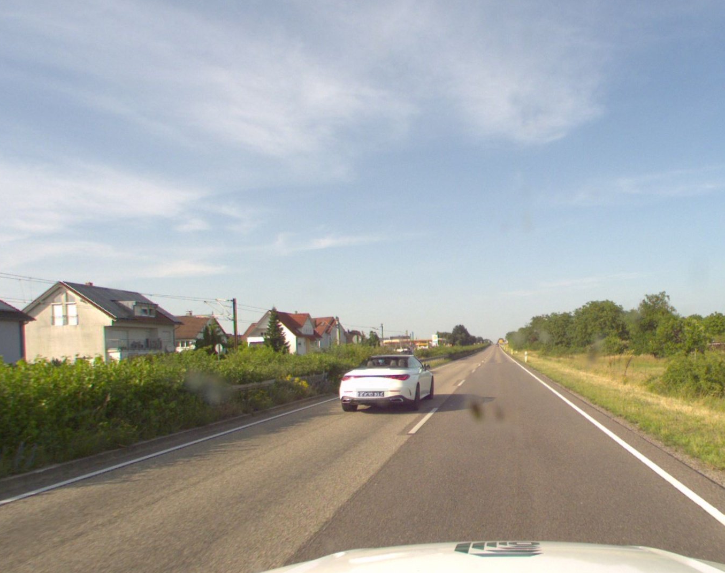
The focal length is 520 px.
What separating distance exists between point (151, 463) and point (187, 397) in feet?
10.4

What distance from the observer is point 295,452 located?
7.90 m

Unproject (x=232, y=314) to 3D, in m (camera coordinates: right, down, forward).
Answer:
(-10.74, 2.70, 50.28)

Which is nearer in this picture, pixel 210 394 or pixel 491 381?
pixel 210 394

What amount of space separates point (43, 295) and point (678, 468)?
70062mm

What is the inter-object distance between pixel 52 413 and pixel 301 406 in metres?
7.20

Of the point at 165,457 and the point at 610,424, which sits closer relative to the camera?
the point at 165,457

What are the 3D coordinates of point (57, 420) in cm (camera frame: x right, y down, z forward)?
(-396, 185, 812)

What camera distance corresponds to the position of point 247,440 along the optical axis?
9369 millimetres

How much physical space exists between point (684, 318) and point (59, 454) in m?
49.5

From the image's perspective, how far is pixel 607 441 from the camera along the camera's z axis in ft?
24.2

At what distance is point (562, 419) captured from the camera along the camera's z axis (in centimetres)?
999

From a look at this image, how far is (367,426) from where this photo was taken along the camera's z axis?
10.4 meters

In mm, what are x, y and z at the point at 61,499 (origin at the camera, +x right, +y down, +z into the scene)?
(-2982, 2215, 6086)

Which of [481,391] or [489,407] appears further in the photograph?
[481,391]

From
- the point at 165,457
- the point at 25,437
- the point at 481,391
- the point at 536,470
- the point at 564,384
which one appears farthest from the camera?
the point at 564,384

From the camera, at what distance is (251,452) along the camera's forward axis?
8.11 m

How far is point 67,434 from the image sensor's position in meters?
8.28

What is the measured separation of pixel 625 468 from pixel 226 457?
18.2 feet

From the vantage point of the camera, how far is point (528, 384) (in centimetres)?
1958

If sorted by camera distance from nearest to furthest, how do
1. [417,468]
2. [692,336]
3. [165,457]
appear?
[417,468], [165,457], [692,336]

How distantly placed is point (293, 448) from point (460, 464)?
9.63 feet

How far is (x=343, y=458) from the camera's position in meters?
7.27
